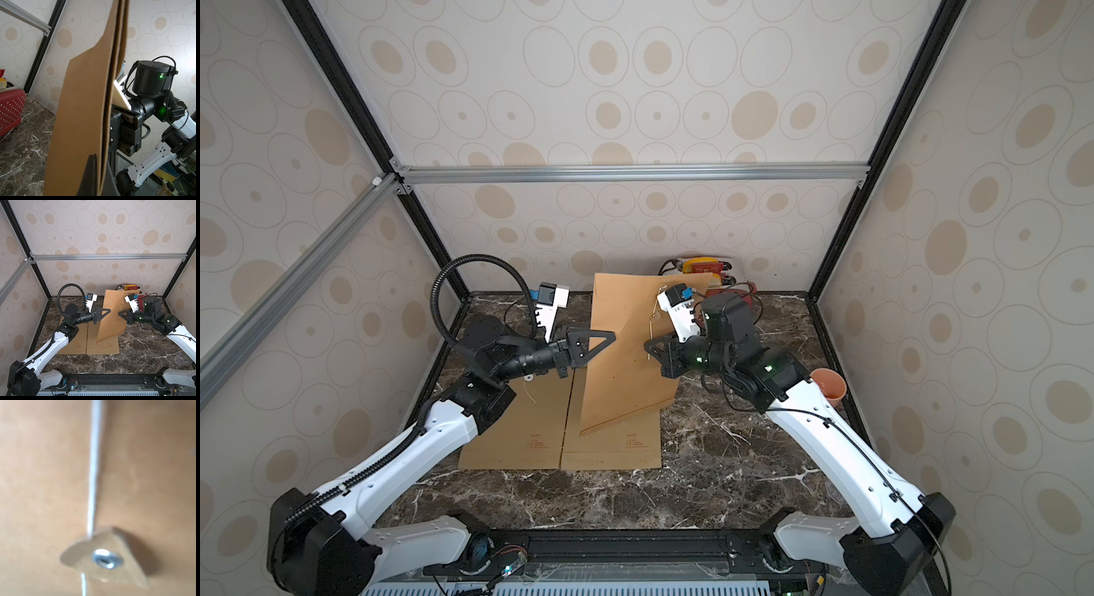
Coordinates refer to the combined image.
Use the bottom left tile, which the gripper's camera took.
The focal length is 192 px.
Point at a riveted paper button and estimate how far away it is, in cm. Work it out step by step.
Position in the image: (106, 558)
Endpoints: (78, 540), (145, 573)
Size in the image = √((145 − 78)² + (573 − 540)²) = 75 px
True size ≈ 2.3 cm
Depth = focal length × true size ÷ size in the image = 192 × 2.3 ÷ 75 = 5.9 cm
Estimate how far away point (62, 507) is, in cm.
5.2
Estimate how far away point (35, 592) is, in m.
0.094
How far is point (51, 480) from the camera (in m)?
0.047
